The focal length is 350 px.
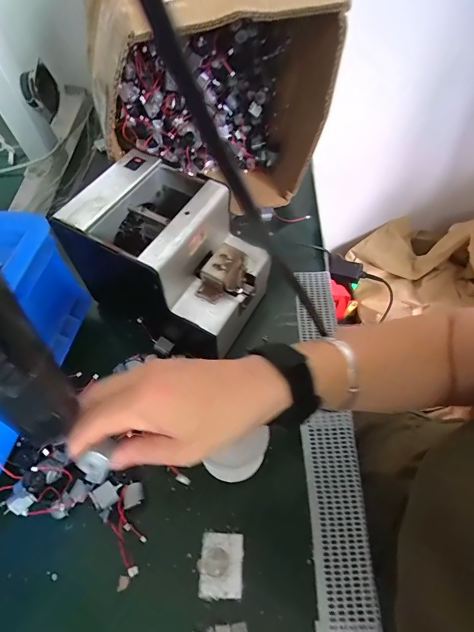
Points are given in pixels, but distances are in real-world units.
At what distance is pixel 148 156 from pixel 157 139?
0.17 m

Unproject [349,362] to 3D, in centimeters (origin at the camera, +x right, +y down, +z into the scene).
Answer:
(8.2, 3.4, 25.7)

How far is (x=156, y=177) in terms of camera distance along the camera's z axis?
0.39 meters

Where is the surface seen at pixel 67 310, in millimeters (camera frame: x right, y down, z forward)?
(-184, -7, 384)

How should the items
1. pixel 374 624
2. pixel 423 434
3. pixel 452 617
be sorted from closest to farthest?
pixel 452 617
pixel 374 624
pixel 423 434

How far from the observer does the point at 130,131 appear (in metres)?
0.51

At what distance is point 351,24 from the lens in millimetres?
389

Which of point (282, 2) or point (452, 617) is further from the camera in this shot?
point (282, 2)

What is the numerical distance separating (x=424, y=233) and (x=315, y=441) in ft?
2.61

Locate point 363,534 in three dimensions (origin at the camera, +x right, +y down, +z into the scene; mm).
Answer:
(114, 197, 318)

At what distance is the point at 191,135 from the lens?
508mm

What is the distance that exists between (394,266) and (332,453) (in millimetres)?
703

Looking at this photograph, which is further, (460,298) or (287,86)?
(460,298)

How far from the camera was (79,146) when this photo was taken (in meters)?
0.59

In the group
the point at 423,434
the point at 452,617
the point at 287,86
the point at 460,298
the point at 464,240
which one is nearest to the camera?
the point at 452,617

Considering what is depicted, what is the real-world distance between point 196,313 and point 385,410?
194mm

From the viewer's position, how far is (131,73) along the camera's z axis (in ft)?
1.64

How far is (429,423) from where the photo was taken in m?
0.39

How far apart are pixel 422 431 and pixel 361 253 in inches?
25.93

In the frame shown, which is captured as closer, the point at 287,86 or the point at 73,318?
the point at 73,318

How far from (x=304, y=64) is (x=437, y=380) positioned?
42.1 centimetres

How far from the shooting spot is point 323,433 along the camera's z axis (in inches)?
14.46

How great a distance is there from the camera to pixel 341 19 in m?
0.36
